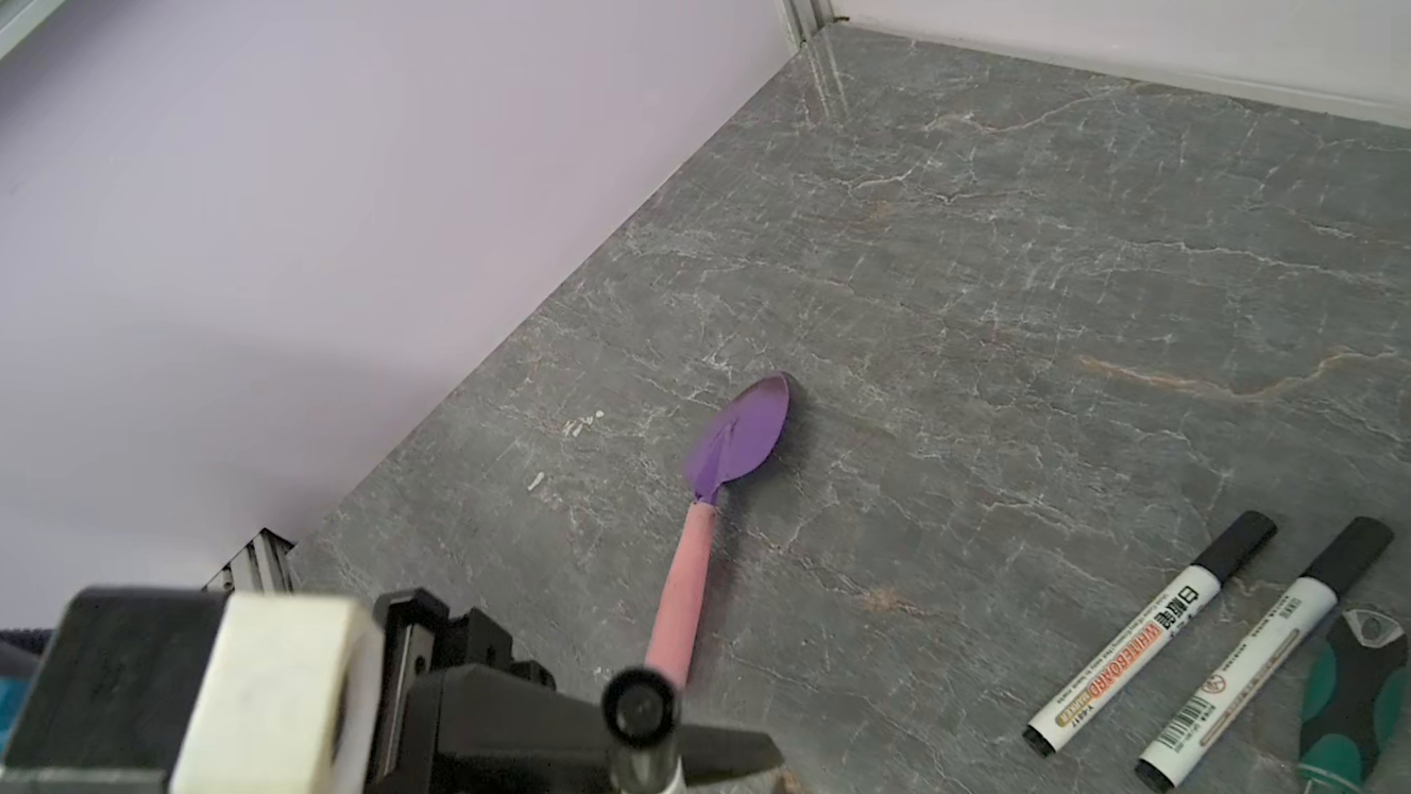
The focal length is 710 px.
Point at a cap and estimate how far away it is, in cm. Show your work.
Pixel: (1242, 539)
Endpoints: (1209, 571), (1264, 516)
Span in pixels = √((1264 - 1209)² + (571 - 516)²) = 78 px
Physical span ≈ 3.4 cm
Distance = focal length · physical span / span in pixels = 710 · 3.4 / 78 = 30.9 cm
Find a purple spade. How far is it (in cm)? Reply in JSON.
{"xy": [740, 441], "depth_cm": 45.0}
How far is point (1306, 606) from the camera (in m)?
0.285
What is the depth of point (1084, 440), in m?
0.370
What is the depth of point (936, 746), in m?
0.330
